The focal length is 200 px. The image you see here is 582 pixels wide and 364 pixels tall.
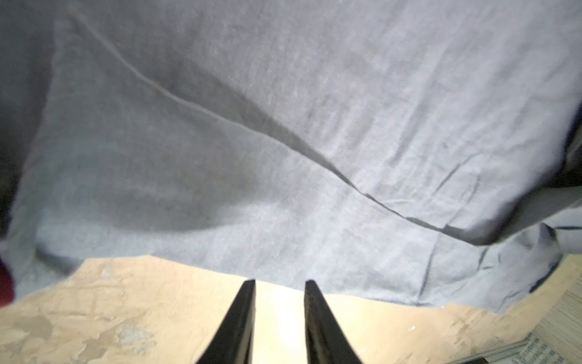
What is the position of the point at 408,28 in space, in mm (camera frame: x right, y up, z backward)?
(75, 79, -117)

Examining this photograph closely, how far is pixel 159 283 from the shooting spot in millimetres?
131

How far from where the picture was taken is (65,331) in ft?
0.405

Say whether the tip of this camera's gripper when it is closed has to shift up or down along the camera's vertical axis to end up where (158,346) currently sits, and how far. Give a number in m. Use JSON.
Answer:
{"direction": "down", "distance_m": 0.066}

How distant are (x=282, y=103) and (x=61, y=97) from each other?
3.63 inches

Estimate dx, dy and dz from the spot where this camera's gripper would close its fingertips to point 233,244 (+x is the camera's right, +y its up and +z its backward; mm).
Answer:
(-28, 11, -34)

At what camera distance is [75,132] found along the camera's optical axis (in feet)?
0.280

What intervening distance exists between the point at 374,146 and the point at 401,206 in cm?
6.1

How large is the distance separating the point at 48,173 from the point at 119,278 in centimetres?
6.9

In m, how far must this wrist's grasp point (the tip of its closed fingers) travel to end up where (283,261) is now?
0.052

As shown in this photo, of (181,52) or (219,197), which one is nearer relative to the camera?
(181,52)

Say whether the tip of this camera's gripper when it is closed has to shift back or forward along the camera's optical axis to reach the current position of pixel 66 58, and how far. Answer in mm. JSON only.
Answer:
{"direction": "back", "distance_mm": 18}

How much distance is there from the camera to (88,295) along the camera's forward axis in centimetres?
12.0

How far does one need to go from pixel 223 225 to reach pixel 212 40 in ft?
0.289

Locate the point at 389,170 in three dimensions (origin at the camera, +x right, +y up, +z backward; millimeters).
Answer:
(79, 4, -146)

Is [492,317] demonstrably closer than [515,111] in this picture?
No

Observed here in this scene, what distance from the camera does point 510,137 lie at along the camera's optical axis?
0.175 metres

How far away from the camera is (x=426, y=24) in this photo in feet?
0.392

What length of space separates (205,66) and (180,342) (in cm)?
18.0

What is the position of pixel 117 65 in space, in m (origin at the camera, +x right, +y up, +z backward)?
(-0.065, 0.042, -0.082)

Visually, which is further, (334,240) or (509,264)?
(509,264)

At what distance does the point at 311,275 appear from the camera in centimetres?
15.6

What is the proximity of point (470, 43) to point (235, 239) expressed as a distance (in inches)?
7.62

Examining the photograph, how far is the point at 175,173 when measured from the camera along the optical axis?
0.102m

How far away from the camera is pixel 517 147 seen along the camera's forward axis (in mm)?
182

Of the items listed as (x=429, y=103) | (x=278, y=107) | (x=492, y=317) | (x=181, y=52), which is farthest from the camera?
(x=492, y=317)

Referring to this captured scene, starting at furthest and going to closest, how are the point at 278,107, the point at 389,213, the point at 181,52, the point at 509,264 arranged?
the point at 509,264 → the point at 389,213 → the point at 278,107 → the point at 181,52
